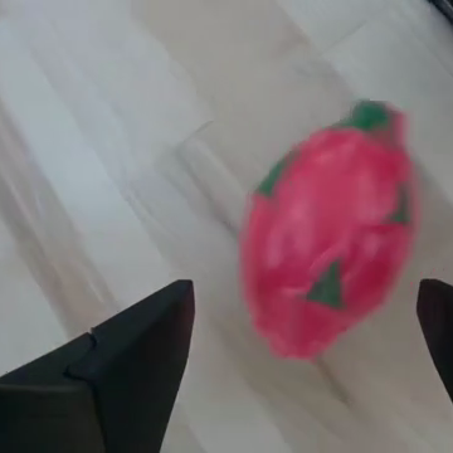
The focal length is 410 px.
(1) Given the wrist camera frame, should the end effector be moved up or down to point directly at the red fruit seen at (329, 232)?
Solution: Up
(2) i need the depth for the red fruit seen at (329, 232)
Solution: 0.09m
